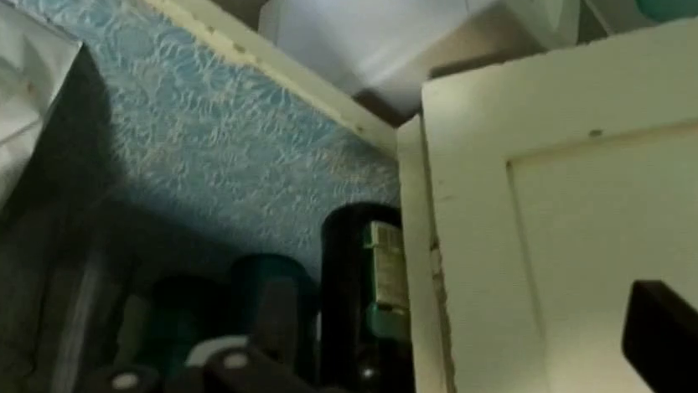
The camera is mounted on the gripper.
Please report the distance between the lens and the dark bottle near 343,301. [centimetres]
41.1 centimetres.
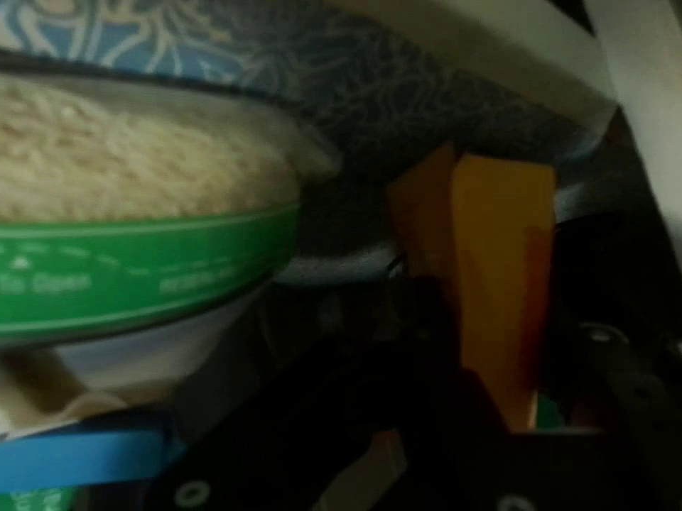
Please report the distance between the lens and the orange bag near 504,227. [centimetres]
13.9 centimetres.
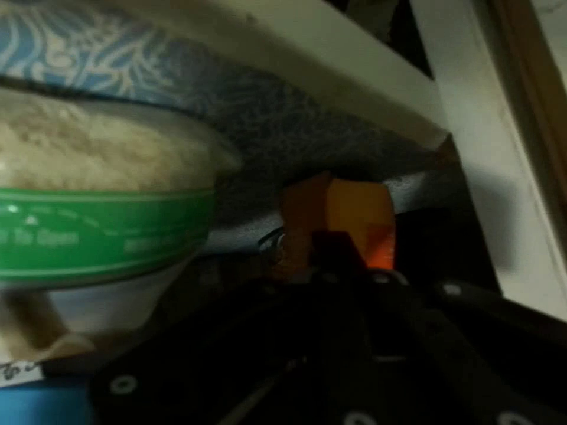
Please report the distance between the lens and the green label near 39,230. [centimetres]
8.0 centimetres.
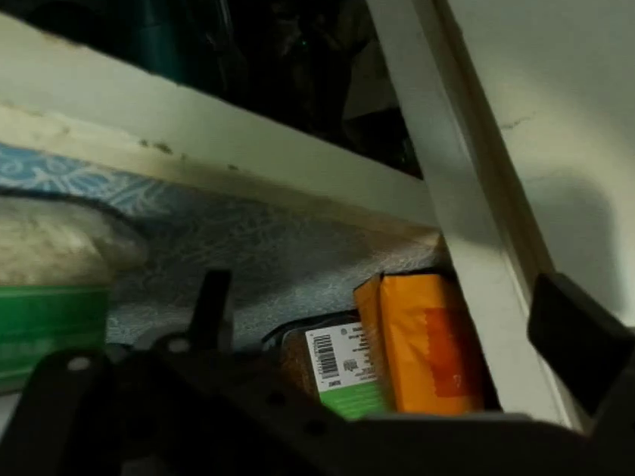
Please report the distance between the lens and point 617,337. [centimetres]
13.1 centimetres.
